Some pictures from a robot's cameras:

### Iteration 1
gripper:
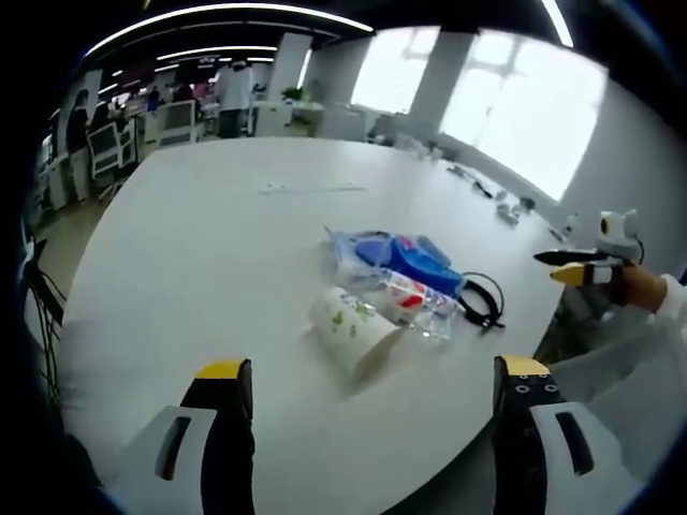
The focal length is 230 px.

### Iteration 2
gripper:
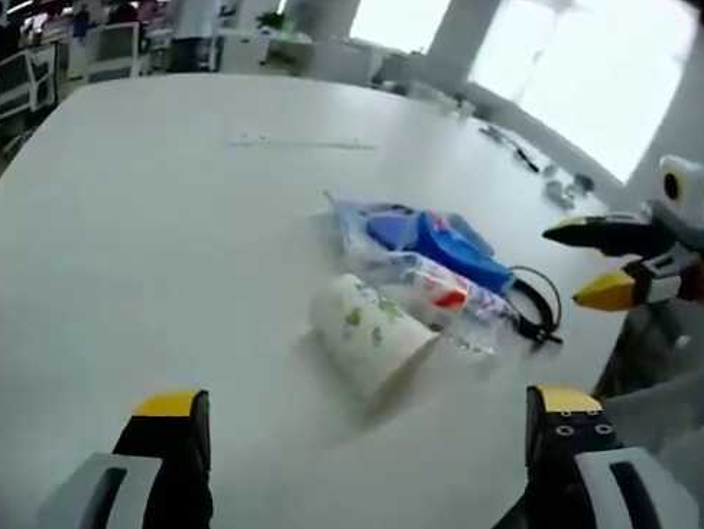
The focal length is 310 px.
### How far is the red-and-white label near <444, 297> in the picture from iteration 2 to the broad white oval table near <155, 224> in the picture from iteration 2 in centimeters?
Approximately 29.7 centimeters.


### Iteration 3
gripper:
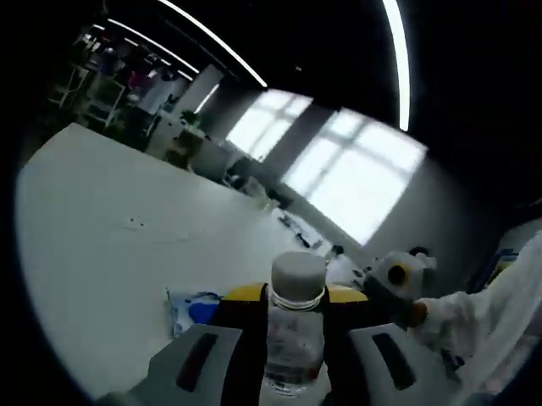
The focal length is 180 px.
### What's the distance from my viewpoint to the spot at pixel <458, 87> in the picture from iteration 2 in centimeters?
Roughly 236.6 centimeters.

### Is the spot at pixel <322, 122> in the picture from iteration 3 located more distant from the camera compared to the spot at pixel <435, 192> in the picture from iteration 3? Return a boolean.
True

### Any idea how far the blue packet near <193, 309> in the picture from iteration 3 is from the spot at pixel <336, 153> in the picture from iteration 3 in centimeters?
Just about 289.4 centimeters.

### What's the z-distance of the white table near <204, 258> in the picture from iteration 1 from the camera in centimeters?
About 28.0 centimeters from the camera.

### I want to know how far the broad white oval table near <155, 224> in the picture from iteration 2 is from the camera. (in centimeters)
Looks like 27.6 centimeters.

